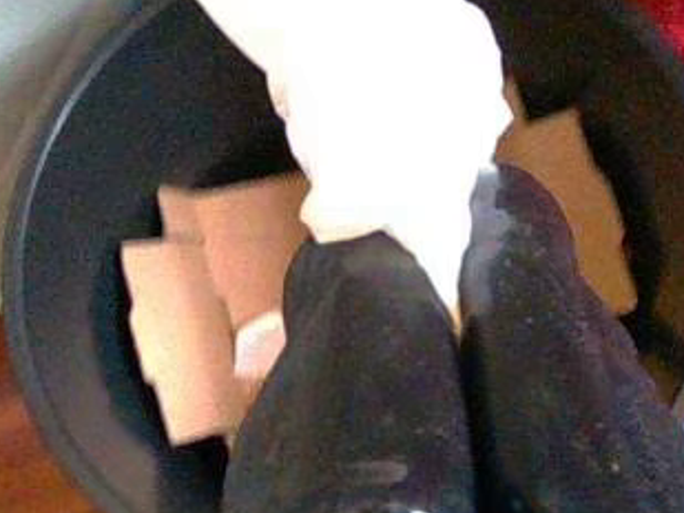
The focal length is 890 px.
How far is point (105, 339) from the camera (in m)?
0.43
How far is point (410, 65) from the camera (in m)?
0.09
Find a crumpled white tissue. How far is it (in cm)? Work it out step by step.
Location: (344, 56)
Edges: (272, 103), (467, 2)
Span in pixels = sqrt((467 - 272)^2 + (103 - 2)^2) = 220 px
Actual span ≈ 2.3 cm
Depth = focal length * actual span / span in pixels = 890 * 2.3 / 220 = 9.3 cm
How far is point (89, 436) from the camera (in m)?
0.38
